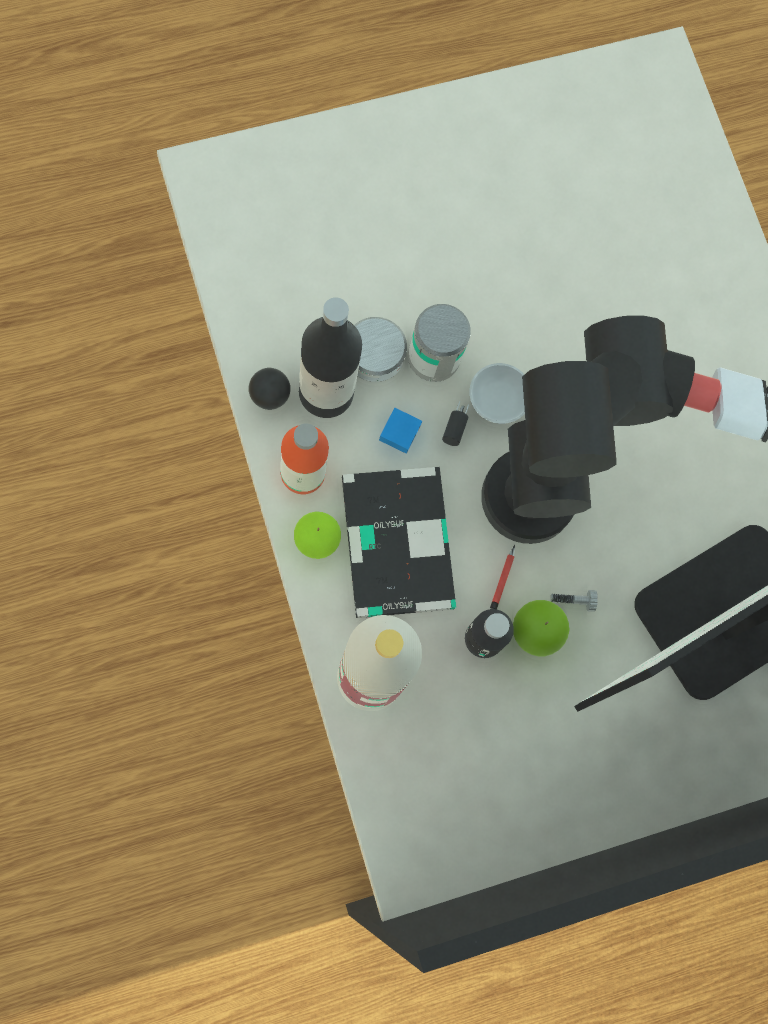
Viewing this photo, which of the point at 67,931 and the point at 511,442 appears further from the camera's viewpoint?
the point at 67,931

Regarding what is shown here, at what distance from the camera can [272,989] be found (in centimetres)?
244.8

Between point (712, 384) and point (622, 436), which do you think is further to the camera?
point (622, 436)

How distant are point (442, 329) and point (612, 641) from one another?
0.474m

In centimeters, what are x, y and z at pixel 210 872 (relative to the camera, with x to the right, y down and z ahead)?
(-30.8, 63.9, 248.7)

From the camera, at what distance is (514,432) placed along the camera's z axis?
175.5cm

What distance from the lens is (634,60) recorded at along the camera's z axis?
6.870 feet

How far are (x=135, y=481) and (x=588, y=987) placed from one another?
1.236 metres

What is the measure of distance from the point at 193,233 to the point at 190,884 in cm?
116.8

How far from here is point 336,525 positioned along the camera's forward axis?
6.044 ft

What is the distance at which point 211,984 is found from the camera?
2.443 m

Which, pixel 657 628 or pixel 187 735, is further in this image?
pixel 187 735

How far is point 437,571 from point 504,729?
0.740ft

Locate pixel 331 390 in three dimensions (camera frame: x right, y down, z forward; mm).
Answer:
(-68, -157, 1810)

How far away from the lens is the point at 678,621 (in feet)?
6.182

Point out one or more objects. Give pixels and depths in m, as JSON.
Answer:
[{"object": "pen", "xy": [503, 579], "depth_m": 1.880}, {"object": "bottle", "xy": [329, 361], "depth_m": 1.728}]

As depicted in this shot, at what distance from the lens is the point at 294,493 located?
1.895m

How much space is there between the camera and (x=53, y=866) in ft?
8.099
